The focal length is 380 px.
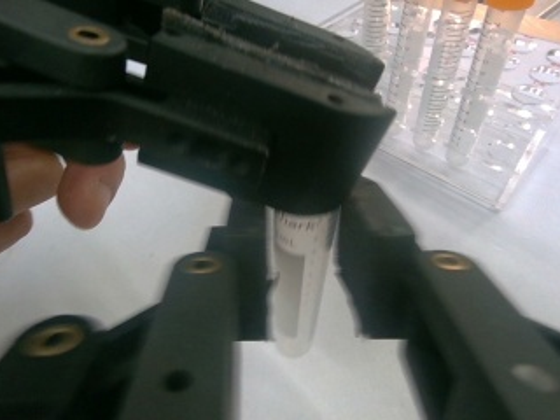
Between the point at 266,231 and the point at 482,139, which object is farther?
the point at 482,139

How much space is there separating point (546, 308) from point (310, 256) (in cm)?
17.0

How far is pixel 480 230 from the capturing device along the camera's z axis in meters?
0.231

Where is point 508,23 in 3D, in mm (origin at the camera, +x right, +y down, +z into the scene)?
(108, -88, 179)

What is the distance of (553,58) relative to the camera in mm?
219

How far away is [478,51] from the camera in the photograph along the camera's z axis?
19.7cm

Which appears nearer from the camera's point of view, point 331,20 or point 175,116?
point 175,116

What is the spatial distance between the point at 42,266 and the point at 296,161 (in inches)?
8.65

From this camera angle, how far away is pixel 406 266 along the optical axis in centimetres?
7.9

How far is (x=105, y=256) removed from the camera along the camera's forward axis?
236mm

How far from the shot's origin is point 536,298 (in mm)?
201

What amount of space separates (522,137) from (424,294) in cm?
17.8

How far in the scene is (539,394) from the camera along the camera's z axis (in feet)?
0.149

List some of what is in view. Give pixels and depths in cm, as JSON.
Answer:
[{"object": "tube", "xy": [303, 282], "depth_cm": 10.2}]

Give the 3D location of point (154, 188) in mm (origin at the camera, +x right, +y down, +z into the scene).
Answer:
(-90, -16, 272)

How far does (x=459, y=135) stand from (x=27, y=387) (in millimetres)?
243

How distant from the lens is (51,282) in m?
0.226
